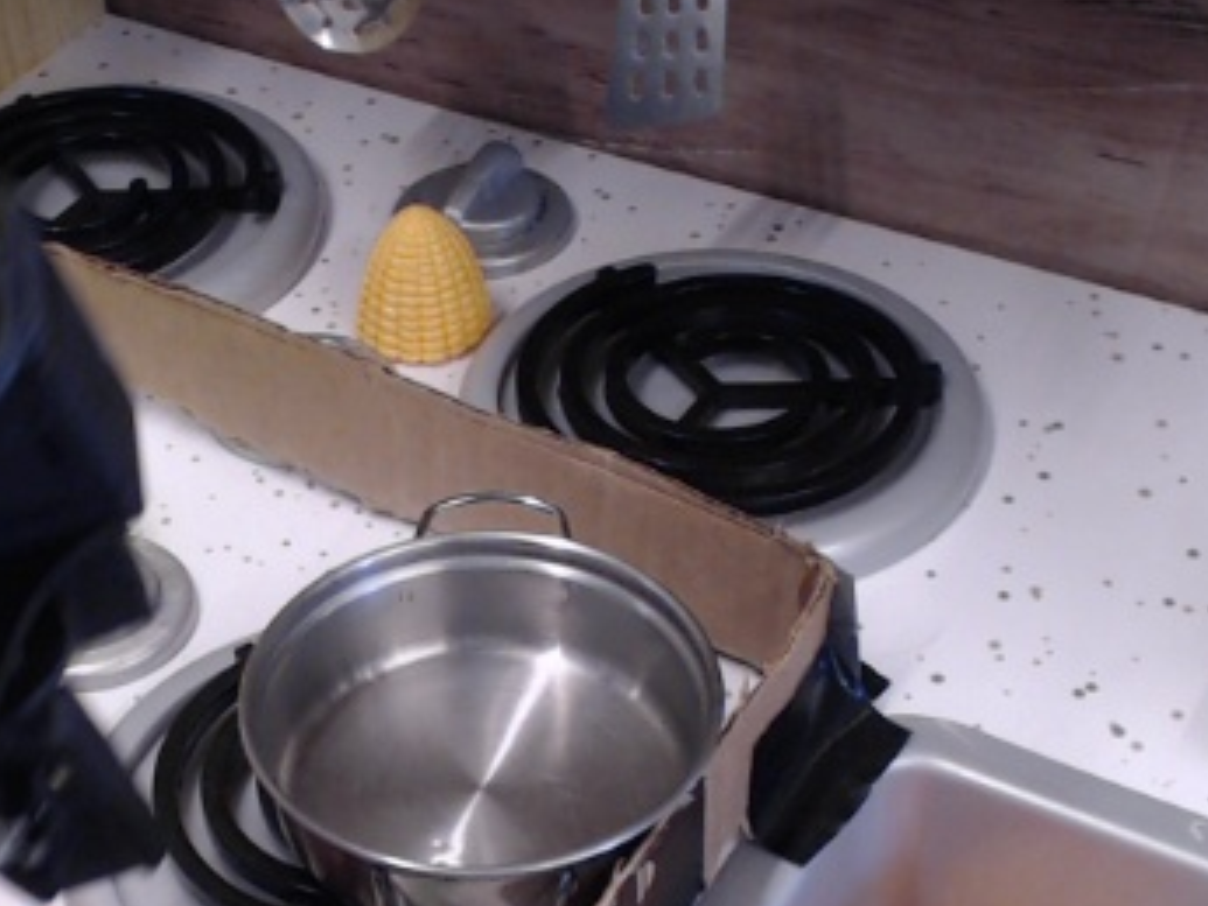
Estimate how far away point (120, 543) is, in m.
0.391
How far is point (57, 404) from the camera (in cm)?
30.6
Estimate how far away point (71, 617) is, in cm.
40.2
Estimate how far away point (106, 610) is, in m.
0.401
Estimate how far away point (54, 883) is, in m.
0.367
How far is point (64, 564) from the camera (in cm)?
32.4
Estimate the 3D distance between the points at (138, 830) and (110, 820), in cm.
0.9
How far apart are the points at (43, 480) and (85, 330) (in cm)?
2.5
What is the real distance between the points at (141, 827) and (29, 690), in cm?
3.2
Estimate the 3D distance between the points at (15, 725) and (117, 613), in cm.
7.9
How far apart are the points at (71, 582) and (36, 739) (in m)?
0.076
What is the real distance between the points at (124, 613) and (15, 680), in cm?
6.7
